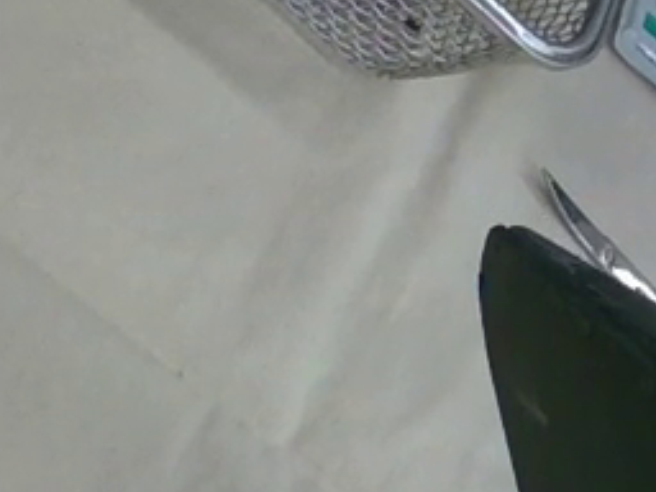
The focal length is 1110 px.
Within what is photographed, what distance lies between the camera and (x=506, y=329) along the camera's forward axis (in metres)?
0.14

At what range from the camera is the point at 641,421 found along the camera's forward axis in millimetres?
106

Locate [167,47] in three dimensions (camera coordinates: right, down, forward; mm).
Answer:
(-45, -55, 301)

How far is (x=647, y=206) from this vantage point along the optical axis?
1.420 feet

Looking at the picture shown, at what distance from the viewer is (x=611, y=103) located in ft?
1.39

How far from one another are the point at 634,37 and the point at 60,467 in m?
0.28

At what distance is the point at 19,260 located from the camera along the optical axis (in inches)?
10.59

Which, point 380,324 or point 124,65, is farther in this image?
point 380,324

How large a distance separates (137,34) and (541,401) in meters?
0.19

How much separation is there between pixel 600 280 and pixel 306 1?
205 millimetres

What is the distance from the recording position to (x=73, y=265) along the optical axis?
10.95 inches

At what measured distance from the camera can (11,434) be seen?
0.872 ft

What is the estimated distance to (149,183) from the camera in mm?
294

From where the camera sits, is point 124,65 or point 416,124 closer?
point 124,65

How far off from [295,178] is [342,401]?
66mm

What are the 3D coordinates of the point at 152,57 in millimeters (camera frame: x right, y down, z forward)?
(-48, -52, 297)

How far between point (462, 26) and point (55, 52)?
0.11m

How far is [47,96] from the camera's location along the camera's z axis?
0.28 metres

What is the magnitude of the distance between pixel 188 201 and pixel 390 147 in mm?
78

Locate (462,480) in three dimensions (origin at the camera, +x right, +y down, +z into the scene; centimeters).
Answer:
(3.9, 7.1, 36.1)
